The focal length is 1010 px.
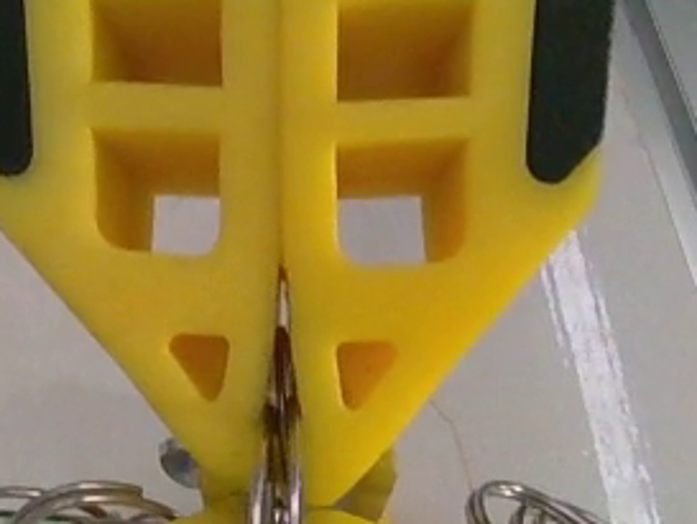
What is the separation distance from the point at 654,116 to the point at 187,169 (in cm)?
26.6

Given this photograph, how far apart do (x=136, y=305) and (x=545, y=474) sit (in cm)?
21.5

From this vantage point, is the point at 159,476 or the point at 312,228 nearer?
the point at 312,228

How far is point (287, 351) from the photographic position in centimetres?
8.9

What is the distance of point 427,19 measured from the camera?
0.266ft

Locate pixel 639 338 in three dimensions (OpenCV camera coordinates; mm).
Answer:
(82, 21, 297)

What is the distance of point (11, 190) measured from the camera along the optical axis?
0.081 metres

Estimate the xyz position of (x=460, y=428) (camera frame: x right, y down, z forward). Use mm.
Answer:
(30, 45, 284)

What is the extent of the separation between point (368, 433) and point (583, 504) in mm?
204

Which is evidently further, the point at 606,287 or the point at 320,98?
the point at 606,287

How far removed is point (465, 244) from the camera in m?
0.084

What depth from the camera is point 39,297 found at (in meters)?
0.290

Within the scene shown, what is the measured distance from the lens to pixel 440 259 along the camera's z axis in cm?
9.1

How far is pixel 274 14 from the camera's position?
0.258 ft

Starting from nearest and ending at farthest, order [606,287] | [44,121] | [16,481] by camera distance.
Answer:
[44,121], [16,481], [606,287]

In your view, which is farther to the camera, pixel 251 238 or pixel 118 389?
pixel 118 389

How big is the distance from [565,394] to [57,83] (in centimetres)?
23.2

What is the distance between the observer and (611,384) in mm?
292

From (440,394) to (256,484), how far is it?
0.664 feet

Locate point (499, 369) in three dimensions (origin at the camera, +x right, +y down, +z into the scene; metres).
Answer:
(0.042, 0.030, 0.291)

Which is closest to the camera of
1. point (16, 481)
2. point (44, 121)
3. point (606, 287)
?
point (44, 121)

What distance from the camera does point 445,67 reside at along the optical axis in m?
0.087
